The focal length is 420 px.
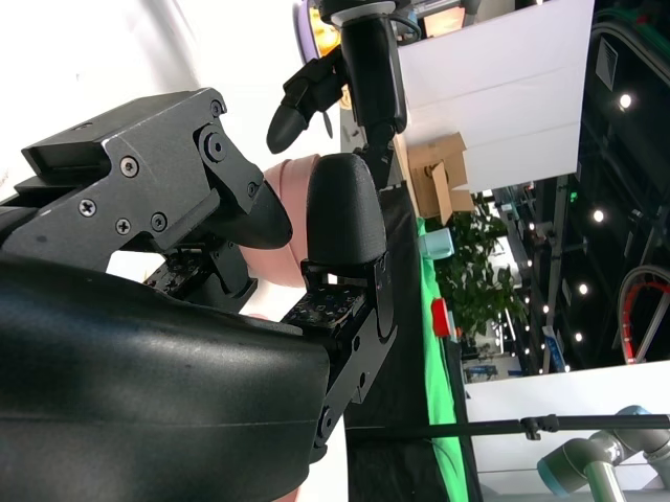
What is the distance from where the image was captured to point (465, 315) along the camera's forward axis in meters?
3.641

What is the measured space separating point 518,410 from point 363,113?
1.921 meters

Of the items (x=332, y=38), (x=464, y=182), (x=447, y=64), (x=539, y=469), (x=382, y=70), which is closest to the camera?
(x=382, y=70)

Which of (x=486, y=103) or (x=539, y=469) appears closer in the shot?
(x=539, y=469)

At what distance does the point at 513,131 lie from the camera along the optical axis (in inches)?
93.63

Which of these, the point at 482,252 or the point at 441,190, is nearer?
the point at 441,190

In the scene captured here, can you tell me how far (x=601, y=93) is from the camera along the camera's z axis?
12.674 ft

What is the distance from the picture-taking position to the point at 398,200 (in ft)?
4.014

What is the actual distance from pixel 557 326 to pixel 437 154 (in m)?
3.423

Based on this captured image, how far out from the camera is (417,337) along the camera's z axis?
1042 mm

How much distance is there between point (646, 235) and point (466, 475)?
3.473 meters

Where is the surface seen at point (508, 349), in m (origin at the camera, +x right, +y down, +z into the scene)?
(1.947, 1.102, 4.699)

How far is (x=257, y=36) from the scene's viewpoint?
0.547 metres

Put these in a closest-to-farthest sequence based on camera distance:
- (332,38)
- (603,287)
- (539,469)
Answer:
1. (332,38)
2. (539,469)
3. (603,287)

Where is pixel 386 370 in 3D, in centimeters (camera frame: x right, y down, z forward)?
(12.1, 29.2, 102.6)

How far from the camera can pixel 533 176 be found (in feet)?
8.535

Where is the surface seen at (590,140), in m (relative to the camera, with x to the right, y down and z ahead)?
(2.546, -1.138, 4.110)

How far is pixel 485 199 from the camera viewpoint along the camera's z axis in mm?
4186

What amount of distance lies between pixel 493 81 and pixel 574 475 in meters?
1.861

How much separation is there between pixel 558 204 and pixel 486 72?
272.7 cm

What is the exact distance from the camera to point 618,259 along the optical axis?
4.046 metres

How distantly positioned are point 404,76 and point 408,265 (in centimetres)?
140.6

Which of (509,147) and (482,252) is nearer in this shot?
(509,147)
